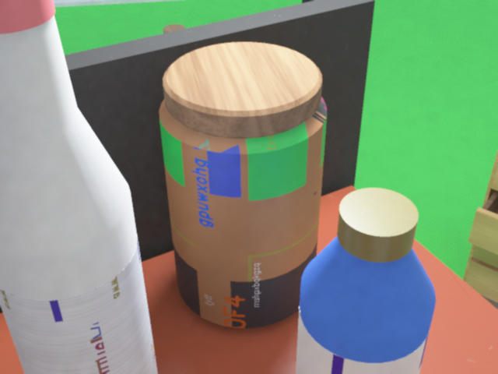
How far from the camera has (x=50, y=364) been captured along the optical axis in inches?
10.22

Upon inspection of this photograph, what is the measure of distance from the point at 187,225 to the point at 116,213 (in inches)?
3.96

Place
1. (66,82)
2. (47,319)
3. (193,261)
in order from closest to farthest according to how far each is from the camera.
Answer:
(66,82)
(47,319)
(193,261)

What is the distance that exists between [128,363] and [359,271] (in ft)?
0.36

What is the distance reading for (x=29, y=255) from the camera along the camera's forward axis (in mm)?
223

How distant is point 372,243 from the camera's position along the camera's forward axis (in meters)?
0.23

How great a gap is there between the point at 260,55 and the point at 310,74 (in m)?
0.03

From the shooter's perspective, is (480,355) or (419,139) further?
(419,139)

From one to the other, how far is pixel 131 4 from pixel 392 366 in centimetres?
269.6

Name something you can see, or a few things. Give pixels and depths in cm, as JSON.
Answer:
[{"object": "bottle", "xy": [366, 292], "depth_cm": 24.3}]

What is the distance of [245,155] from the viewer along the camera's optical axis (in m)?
0.29

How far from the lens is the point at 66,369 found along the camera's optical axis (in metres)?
0.26

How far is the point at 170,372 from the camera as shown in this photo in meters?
0.35

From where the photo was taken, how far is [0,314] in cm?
38.4

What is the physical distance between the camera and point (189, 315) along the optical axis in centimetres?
38.2

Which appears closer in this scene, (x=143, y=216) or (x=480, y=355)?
(x=480, y=355)

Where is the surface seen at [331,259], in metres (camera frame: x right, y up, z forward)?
(0.033, -0.029, 0.253)

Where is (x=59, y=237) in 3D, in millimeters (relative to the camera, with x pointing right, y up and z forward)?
(-67, -18, 223)
